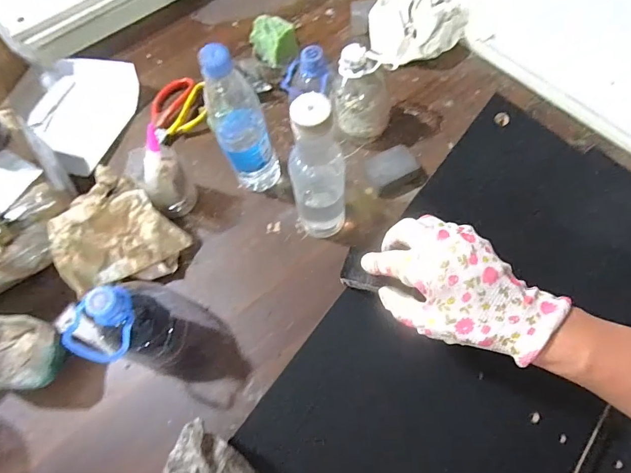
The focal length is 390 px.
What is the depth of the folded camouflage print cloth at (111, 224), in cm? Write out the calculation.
Edges: (78, 196), (160, 276)
True size ≈ 15.1 cm
Size in pixels = sqrt((160 - 78)^2 + (276 - 196)^2) = 115 px
Depth = focal length * true size / size in pixels = 390 * 15.1 / 115 = 51.2 cm
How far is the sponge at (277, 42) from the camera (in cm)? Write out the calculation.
Edges: (274, 15), (274, 69)
True size ≈ 8.1 cm
Size in pixels = 69 - 15 = 54 px
Depth = focal length * true size / size in pixels = 390 * 8.1 / 54 = 58.5 cm
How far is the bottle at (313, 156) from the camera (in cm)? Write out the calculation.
Edges: (316, 92), (316, 237)
True size ≈ 17.3 cm
Size in pixels = 237 - 92 = 145 px
Depth = focal length * true size / size in pixels = 390 * 17.3 / 145 = 46.5 cm
